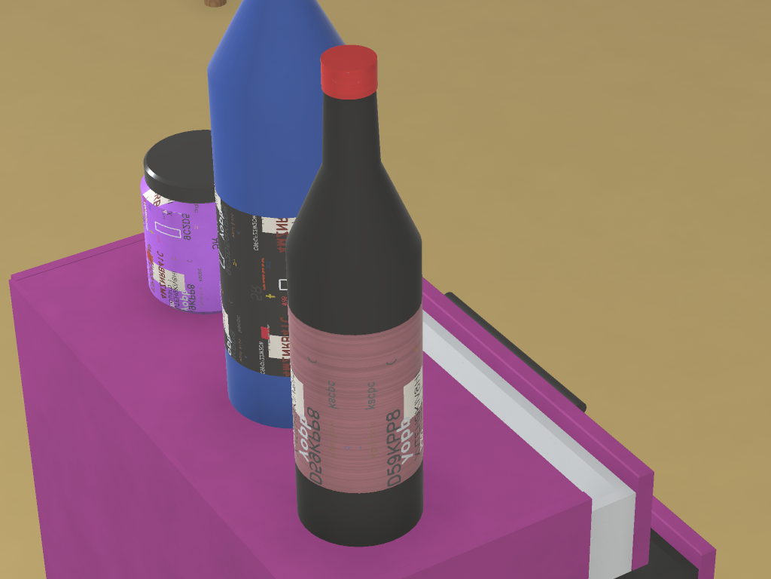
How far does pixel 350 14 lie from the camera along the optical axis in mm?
2709

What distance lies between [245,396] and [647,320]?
81.3cm

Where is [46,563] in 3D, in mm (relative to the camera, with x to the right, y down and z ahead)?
(-257, 208, 1690)

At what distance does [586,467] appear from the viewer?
4.633 ft

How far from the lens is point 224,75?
129.0 centimetres

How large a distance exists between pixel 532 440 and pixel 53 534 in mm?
400

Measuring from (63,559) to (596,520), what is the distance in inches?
18.12

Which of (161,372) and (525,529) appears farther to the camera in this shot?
(161,372)

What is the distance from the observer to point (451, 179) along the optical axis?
93.41 inches

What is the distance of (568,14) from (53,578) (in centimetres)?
124.7

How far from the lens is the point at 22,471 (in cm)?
195.8

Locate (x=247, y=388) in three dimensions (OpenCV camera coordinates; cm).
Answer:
(-8.7, 6.2, 140.1)

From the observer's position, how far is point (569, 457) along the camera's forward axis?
56.17 inches

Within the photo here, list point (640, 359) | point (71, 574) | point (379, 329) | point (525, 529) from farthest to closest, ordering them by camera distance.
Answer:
1. point (640, 359)
2. point (71, 574)
3. point (525, 529)
4. point (379, 329)

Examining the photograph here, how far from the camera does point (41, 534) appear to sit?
167.7cm

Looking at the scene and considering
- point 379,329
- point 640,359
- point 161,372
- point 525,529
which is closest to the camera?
point 379,329

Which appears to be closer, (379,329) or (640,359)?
(379,329)

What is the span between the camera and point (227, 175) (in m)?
1.321

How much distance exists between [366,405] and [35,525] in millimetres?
718

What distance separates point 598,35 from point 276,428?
1348 millimetres

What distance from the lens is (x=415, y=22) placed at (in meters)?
2.689

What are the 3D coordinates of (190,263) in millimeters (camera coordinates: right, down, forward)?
(-130, -17, 1486)
